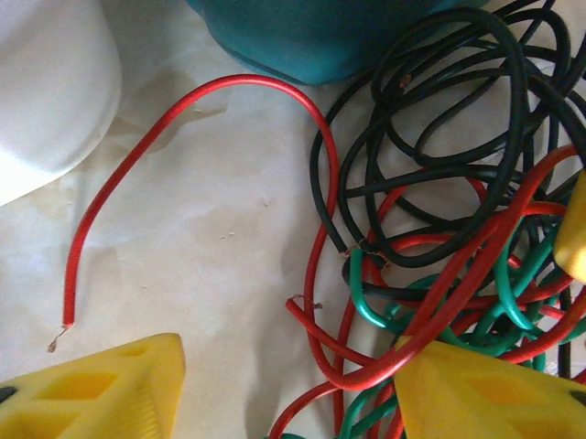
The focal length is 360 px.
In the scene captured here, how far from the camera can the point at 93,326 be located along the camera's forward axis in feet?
0.37

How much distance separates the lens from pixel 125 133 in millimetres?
130

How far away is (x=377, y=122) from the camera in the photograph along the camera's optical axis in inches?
5.16

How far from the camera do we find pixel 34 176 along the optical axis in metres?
0.11

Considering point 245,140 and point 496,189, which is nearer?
point 496,189

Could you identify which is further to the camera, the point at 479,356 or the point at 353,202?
the point at 353,202

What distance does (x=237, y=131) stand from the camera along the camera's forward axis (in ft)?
0.44

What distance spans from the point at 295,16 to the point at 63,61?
6.0 centimetres

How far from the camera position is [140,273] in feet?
0.39

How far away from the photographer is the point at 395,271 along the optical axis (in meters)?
0.13

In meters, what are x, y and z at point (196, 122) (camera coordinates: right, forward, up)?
(-0.034, 0.134, 0.037)

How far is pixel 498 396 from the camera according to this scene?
72mm

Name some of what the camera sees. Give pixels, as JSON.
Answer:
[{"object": "tangled cables", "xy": [430, 265]}]

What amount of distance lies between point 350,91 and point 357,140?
0.90 inches

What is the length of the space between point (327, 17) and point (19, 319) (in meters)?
0.13

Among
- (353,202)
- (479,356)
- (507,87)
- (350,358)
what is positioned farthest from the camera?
(507,87)

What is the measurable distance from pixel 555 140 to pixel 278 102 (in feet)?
0.36

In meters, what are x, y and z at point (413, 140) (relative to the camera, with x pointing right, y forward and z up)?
(0.050, 0.141, 0.032)
